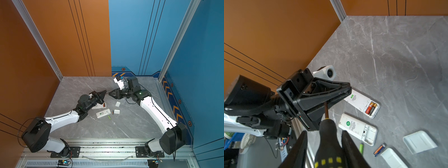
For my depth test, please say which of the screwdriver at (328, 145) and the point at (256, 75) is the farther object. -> Looks like the point at (256, 75).
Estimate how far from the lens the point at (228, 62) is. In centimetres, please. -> The point at (228, 62) sits about 45 cm away.
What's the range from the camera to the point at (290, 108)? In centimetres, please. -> The camera is 15 cm from the point at (290, 108).
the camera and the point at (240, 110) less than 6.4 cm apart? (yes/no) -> no
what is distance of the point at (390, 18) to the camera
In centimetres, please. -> 50 cm, roughly.
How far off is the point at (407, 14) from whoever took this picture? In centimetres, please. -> Maybe 46 cm.
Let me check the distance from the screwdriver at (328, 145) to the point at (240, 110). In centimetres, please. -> I'd say 17 cm.
